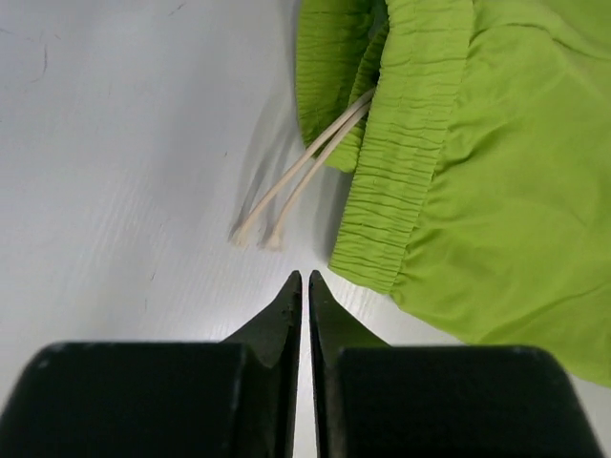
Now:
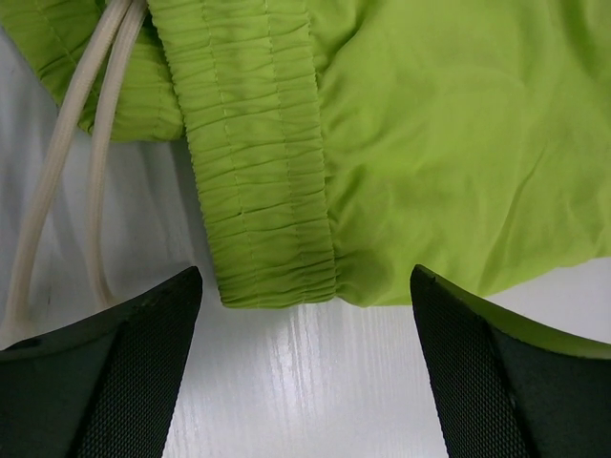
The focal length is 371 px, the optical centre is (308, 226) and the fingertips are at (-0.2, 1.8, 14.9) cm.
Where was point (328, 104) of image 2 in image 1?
[433, 190]
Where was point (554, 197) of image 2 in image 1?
[594, 322]
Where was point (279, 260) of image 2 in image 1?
[368, 257]
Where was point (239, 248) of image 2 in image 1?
[351, 242]
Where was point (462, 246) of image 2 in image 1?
[479, 306]
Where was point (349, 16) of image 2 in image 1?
[466, 152]
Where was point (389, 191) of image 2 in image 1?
[448, 250]
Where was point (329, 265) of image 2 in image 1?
[393, 274]
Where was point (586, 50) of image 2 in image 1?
out of view
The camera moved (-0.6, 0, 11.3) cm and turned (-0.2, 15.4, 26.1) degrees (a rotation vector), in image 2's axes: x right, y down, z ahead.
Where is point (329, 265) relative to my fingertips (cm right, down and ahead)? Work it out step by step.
Match in image 1: (393, 274)
Lens distortion: too large to triangulate
Estimated depth ≈ 14.1 cm
Right of the camera = (x - centre x) × depth / focal length = (329 - 308) × 14.1 / 371 = 0.8 cm
Down from the camera = (y - centre y) × depth / focal length = (265 - 226) × 14.1 / 371 = 1.5 cm
Offset = (right, down, depth) - fingertips = (0.8, 1.5, 14.1) - (-0.2, 1.8, 14.9) = (1.0, -0.3, -0.8) cm
If I closed now, would that point be between the fingertips? yes
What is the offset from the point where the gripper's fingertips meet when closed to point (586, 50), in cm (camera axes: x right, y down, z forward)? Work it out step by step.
Match in image 1: out of view, so can't triangulate
Estimated depth ≈ 22.5 cm
Right of the camera = (x - centre x) × depth / focal length = (586 - 308) × 22.5 / 371 = 16.9 cm
Down from the camera = (y - centre y) × depth / focal length = (50 - 226) × 22.5 / 371 = -10.7 cm
Offset = (right, down, depth) - fingertips = (16.9, -10.7, 22.5) - (-0.2, 1.8, 14.9) = (17.1, -12.5, 7.6) cm
If I closed now, would that point be between the fingertips? no
